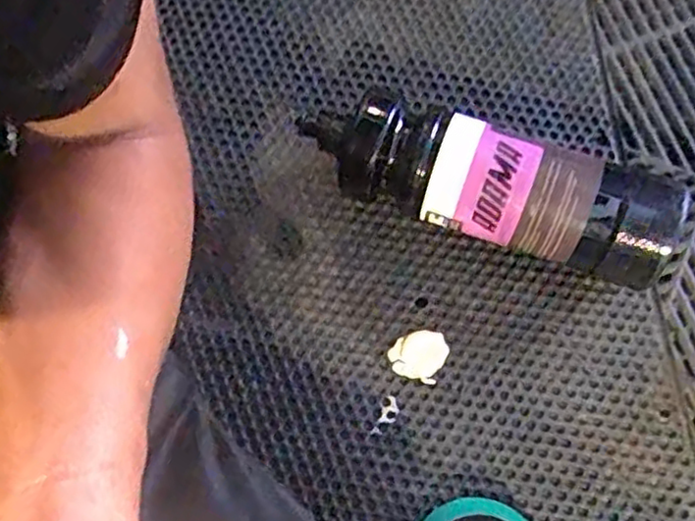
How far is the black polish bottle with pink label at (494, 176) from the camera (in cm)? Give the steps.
Endpoints: (297, 119), (682, 243)
Real size ≈ 29.4 cm
Size in the image = sqrt((682 - 297)^2 + (243 - 119)^2) = 404 px
Focal length ≈ 690 px
Depth = focal length * real size / size in the image = 690 * 29.4 / 404 = 50.2 cm
